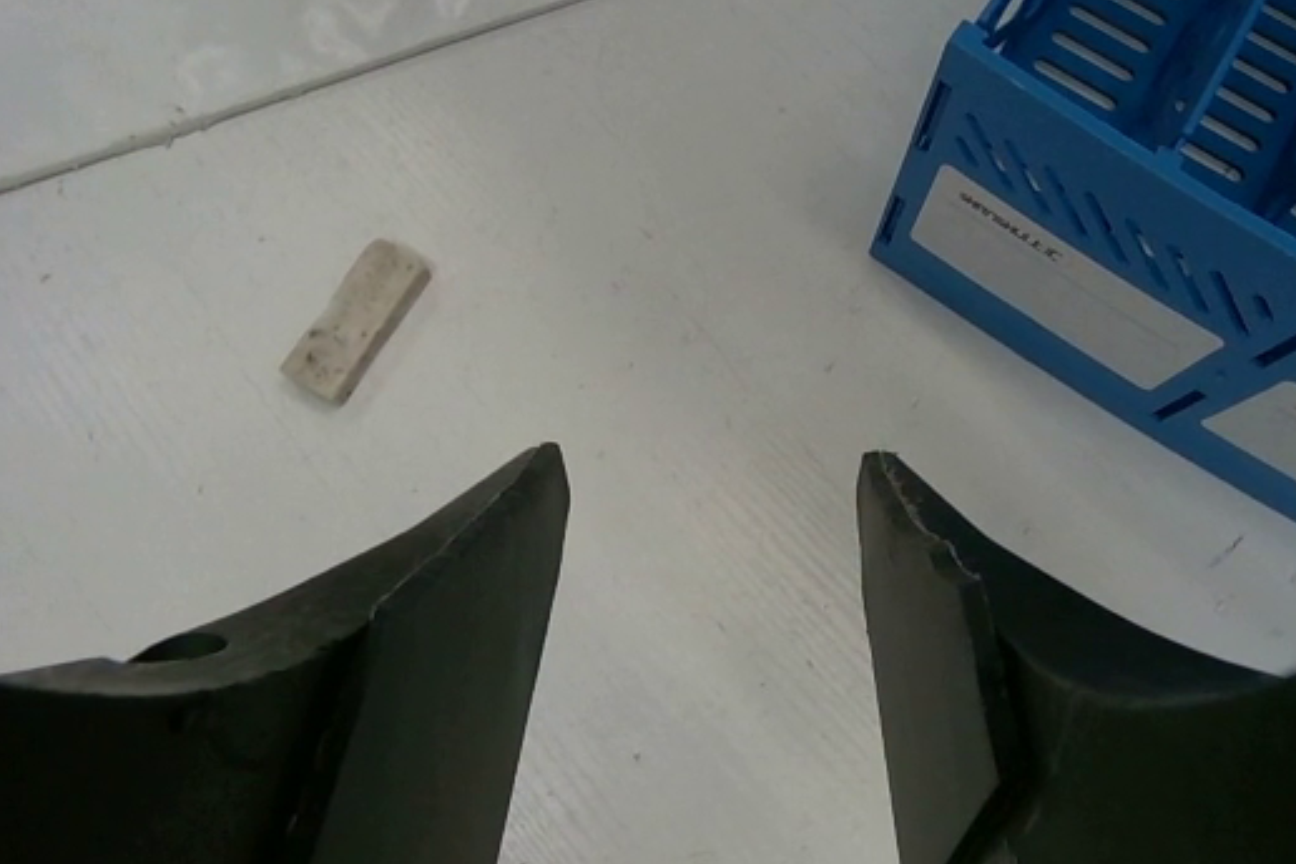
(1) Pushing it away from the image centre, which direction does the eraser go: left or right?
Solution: Left.
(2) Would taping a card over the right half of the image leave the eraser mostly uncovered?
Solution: Yes.
